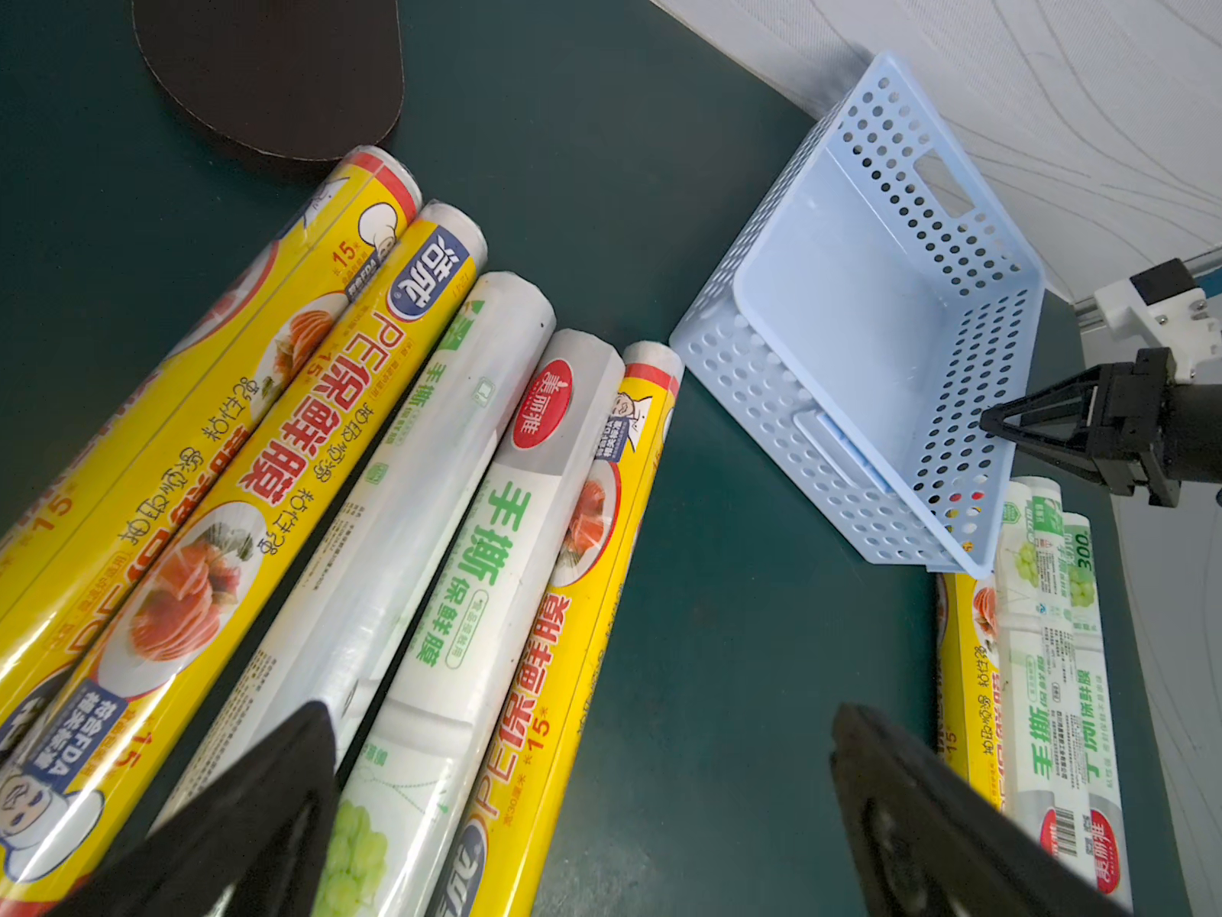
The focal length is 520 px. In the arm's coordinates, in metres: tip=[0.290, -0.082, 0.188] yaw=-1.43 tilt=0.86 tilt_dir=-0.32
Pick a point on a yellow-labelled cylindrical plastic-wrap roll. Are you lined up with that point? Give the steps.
Yellow-labelled cylindrical plastic-wrap roll: at (37, 832)
Going straight down, the gripper lands at: (436, 661)
Error right in the picture: about -0.115 m
Error up in the picture: about -0.041 m
Picture right, in the arm's axes = (cos(yaw), sin(yaw)) = (cos(-1.43), sin(-1.43)) = (0.140, -0.990)
Picture up, in the arm's axes = (-sin(yaw), cos(yaw)) = (0.990, 0.140)
Move = error right * picture right + error up * picture up = -0.115 * (0.140, -0.990) + (-0.041) * (0.990, 0.140) = (-0.057, 0.108) m
Target = tip + move = (0.290, -0.082) + (-0.057, 0.108) = (0.233, 0.026) m
Distance to move = sqrt((-0.057)^2 + 0.108^2) = 0.122 m
Lined up (within 0.02 m)? 0.122 >= 0.02, so no
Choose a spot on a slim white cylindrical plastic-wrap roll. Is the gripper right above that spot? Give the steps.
Slim white cylindrical plastic-wrap roll: at (337, 632)
Going straight down, the gripper lands at: (436, 661)
Error right in the picture: about -0.039 m
Error up in the picture: about 0.012 m
Picture right, in the arm's axes = (cos(yaw), sin(yaw)) = (cos(-1.43), sin(-1.43)) = (0.140, -0.990)
Picture up, in the arm's axes = (-sin(yaw), cos(yaw)) = (0.990, 0.140)
Move = error right * picture right + error up * picture up = -0.039 * (0.140, -0.990) + 0.012 * (0.990, 0.140) = (0.006, 0.040) m
Target = tip + move = (0.290, -0.082) + (0.006, 0.040) = (0.296, -0.042) m
Distance to move = sqrt(0.006^2 + 0.040^2) = 0.040 m
Lined up (within 0.02 m)? 0.040 >= 0.02, so no
